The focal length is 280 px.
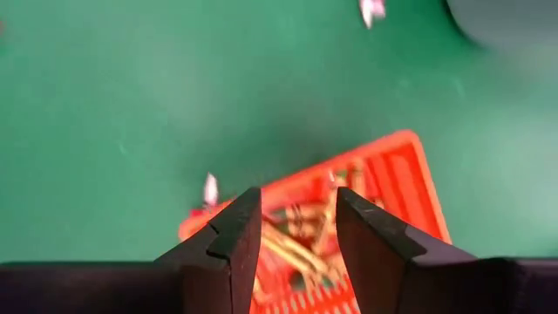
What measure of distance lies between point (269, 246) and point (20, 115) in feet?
0.659

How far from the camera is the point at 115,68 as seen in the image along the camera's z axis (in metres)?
0.201

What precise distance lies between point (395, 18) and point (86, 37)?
0.228 m

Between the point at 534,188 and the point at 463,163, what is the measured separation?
0.074 metres

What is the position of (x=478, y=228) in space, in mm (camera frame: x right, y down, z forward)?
(177, 63, 245)

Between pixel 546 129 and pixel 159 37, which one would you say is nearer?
pixel 159 37

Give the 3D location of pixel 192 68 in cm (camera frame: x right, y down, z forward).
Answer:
(-6.1, -6.4, 20.7)

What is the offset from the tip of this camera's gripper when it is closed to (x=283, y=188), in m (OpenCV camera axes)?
(-0.006, 0.002, 0.074)

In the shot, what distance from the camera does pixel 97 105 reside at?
0.663 feet

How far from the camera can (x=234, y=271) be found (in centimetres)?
6.1

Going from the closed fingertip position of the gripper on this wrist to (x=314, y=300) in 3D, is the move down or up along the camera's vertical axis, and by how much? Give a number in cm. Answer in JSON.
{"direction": "down", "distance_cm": 9.2}

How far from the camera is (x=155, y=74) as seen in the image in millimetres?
204

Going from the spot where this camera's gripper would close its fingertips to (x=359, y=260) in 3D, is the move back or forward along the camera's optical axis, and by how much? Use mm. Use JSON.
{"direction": "back", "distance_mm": 25}

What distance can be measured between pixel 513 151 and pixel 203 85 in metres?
0.265

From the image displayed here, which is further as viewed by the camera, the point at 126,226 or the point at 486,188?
the point at 486,188

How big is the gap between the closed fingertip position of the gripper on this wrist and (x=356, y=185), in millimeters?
121

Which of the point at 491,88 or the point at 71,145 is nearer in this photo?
the point at 71,145

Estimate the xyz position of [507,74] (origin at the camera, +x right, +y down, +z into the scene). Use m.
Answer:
(0.193, -0.068, 0.234)

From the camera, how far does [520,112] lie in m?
0.238

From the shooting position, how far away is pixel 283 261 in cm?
22.4

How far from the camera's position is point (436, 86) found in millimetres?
228

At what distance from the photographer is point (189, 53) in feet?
0.674

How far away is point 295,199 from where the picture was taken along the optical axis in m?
0.220

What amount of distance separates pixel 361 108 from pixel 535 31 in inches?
6.01

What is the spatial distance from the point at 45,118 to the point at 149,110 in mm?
72
